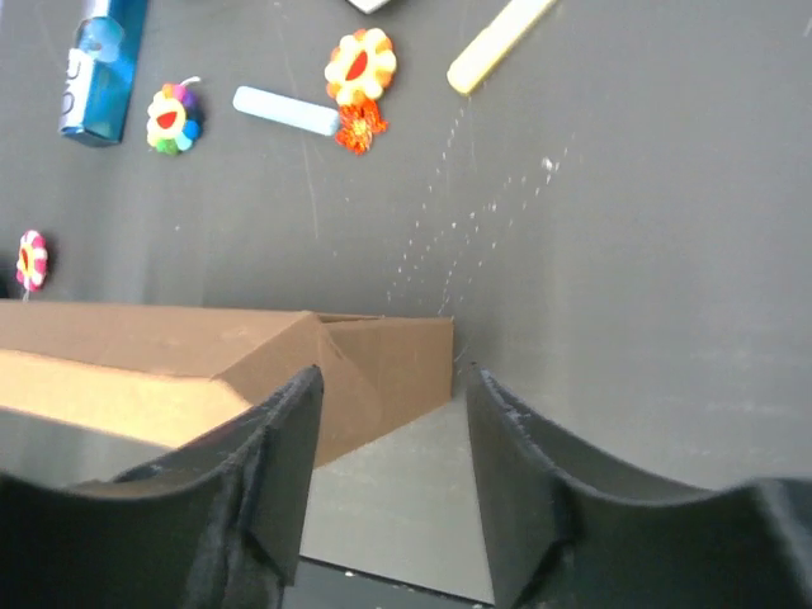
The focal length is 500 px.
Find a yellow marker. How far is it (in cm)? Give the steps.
Position in the image: (491, 56)
Edge pixels: (487, 28), (510, 49)
Size in the image = √((510 − 487)² + (49 − 28)²) = 31 px
Actual size ≈ 2.4 cm
Depth = focal length × actual size ÷ size in the image = 500 × 2.4 ÷ 31 = 38.7 cm
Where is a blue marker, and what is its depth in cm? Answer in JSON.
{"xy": [255, 102], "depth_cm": 46.3}
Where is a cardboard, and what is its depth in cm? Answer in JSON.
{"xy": [156, 374], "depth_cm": 17.8}
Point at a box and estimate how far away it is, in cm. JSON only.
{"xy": [103, 57], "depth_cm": 54.4}
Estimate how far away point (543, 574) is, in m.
0.064
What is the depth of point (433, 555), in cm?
36.0
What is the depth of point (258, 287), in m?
0.455
